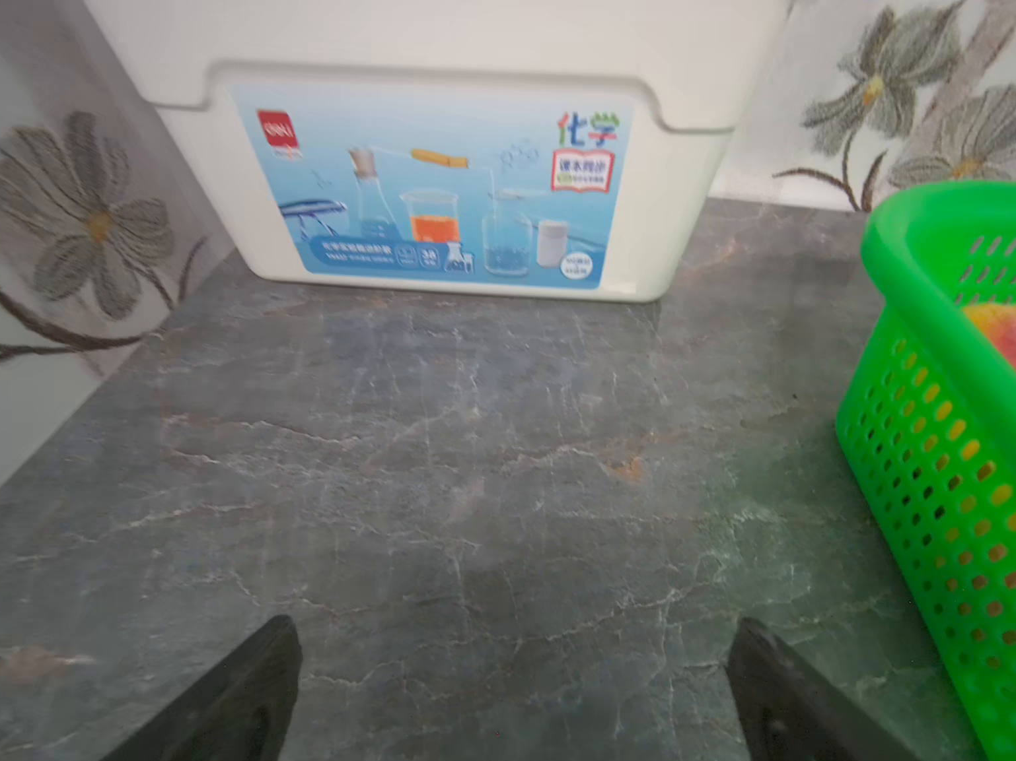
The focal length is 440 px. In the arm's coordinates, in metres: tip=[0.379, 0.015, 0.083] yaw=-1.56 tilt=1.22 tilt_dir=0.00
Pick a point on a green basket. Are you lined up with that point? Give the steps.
Green basket: pixel (1002, 515)
Spot straight below the gripper: (503, 709)
Error right in the image ≈ 0.145 m
Error up in the image ≈ 0.035 m
Image right, in the arm's axes = (cos(yaw), sin(yaw)) = (cos(-1.56), sin(-1.56)) = (0.011, -1.000)
Image up, in the arm's axes = (-sin(yaw), cos(yaw)) = (1.000, 0.011)
Move = error right × image right + error up × image up = 0.145 × (0.011, -1.000) + 0.035 × (1.000, 0.011) = (0.037, -0.145) m
New position = tip + move = (0.379, 0.015) + (0.037, -0.145) = (0.416, -0.130) m
Distance to move = √(0.037² + (-0.145)²) = 0.150 m
Lined up (within 0.02 m)? 0.150 ≥ 0.02, so no
